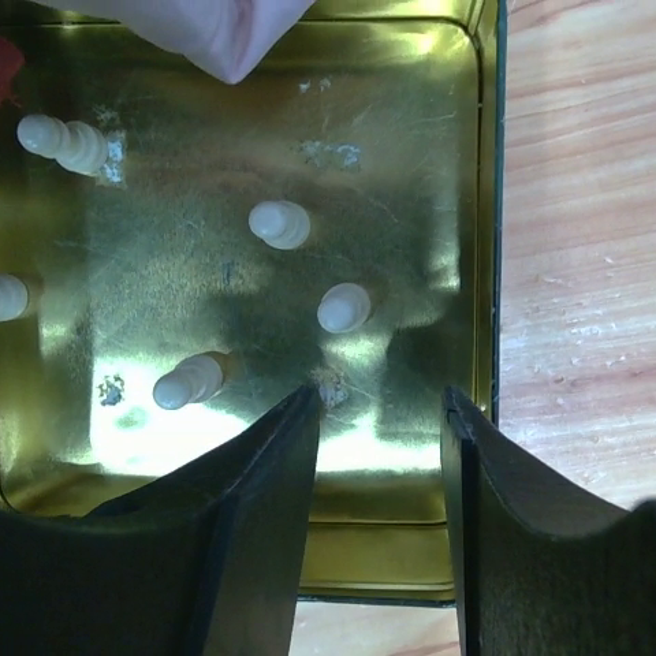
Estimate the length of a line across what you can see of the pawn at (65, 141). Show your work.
Real span ≈ 2.8 cm
Opposite edges: (20, 120), (106, 160)
Apparent span = √((106 − 20)² + (160 − 120)²) = 95 px
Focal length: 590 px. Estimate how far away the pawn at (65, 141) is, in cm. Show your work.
Depth = focal length × real span / apparent span = 590 × 2.8 / 95 = 17.4 cm
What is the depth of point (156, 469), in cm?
20.8
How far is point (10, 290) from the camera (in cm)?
19.4
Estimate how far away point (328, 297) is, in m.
0.188
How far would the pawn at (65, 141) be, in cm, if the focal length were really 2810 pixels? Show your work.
Depth = focal length × real span / apparent span = 2810 × 2.8 / 95 = 82.8 cm
